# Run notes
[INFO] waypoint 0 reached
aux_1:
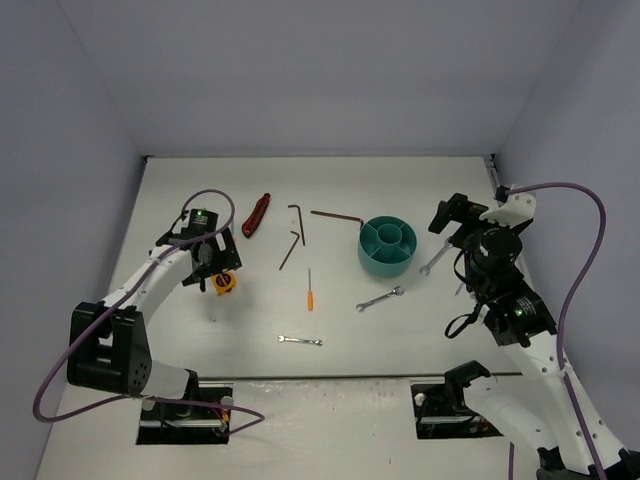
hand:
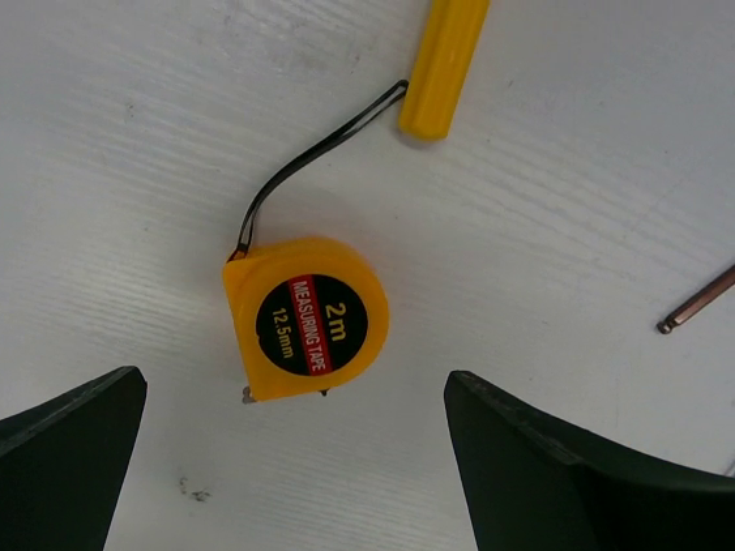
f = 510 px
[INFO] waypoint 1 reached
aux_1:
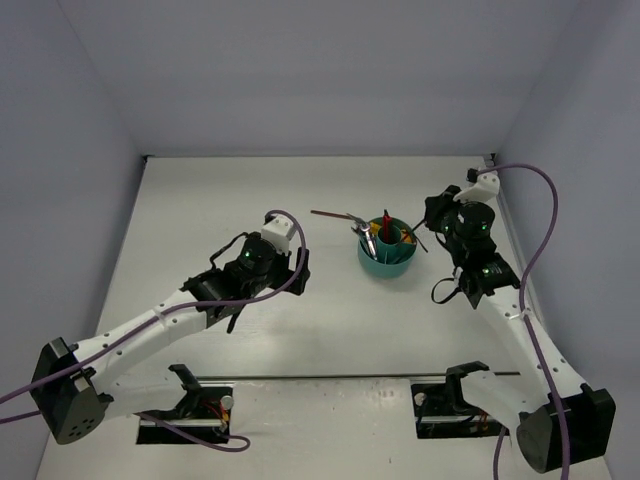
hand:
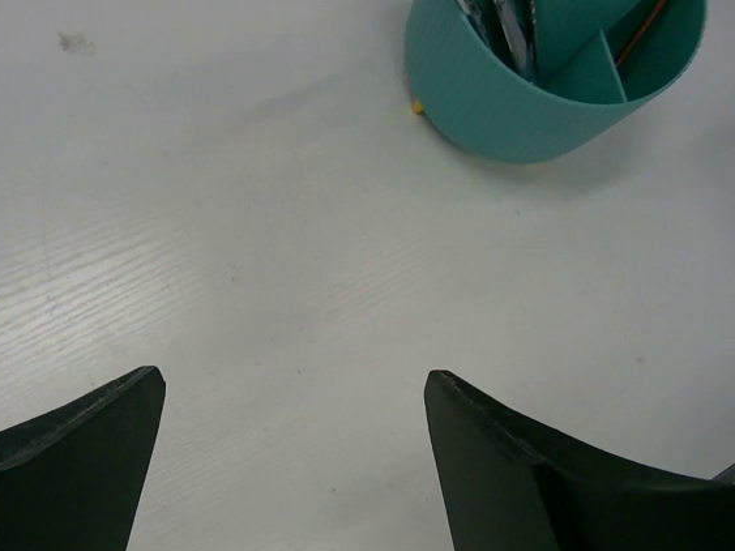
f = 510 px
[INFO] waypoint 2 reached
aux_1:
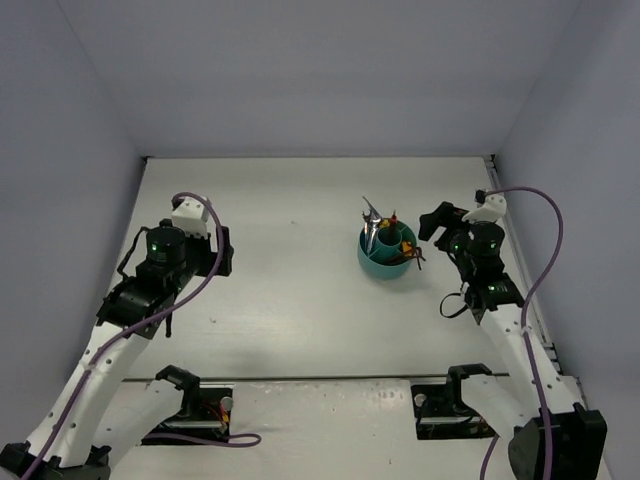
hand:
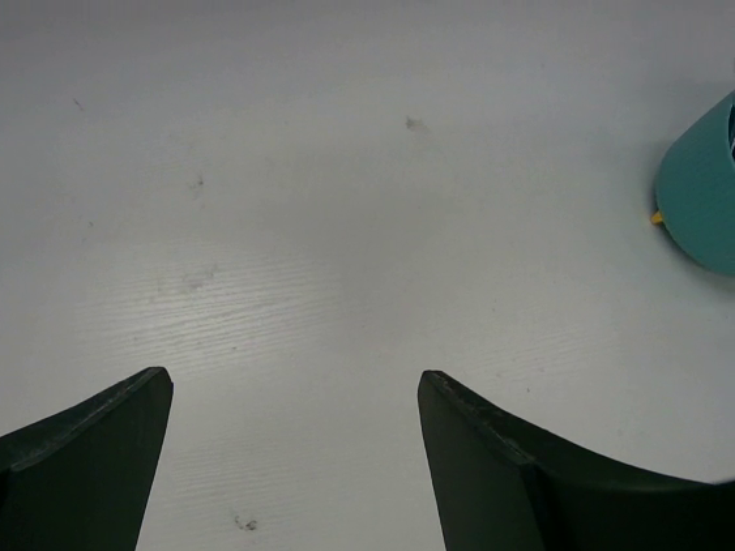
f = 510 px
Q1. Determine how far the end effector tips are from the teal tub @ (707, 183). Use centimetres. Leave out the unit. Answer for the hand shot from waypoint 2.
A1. 37.8

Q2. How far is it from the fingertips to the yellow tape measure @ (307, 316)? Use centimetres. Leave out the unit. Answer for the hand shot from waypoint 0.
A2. 3.5

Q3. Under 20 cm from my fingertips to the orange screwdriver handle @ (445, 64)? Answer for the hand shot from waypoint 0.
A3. yes

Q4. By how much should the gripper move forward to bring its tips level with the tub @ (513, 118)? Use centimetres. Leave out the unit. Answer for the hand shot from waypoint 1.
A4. 17.9

